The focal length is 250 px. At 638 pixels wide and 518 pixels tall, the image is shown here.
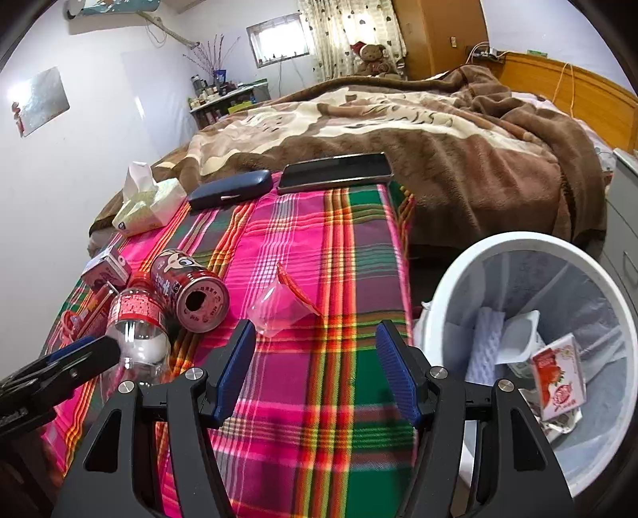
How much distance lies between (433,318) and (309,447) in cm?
11.3

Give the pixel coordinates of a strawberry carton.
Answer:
(558, 375)

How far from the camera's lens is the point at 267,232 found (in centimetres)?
26.8

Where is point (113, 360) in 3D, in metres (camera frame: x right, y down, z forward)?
(-0.121, 0.058, 0.103)

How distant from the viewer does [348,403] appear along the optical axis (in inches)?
5.09

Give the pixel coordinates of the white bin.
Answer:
(530, 243)

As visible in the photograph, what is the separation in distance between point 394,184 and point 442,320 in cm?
26.3

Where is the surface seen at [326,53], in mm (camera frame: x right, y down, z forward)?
(133, -2024, 1708)

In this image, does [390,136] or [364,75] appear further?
[364,75]

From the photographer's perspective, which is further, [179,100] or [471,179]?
[179,100]

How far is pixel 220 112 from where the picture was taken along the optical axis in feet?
6.645

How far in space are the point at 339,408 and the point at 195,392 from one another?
0.094 meters

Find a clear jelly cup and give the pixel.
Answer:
(285, 307)

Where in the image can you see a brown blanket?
(398,120)

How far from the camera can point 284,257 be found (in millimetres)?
232

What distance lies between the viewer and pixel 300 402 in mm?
136

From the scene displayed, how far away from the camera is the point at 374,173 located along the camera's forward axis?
0.298 metres

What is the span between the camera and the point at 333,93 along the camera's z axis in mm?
1146

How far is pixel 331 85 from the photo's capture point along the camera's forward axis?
1.156 metres

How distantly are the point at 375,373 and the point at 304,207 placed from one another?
20.8cm
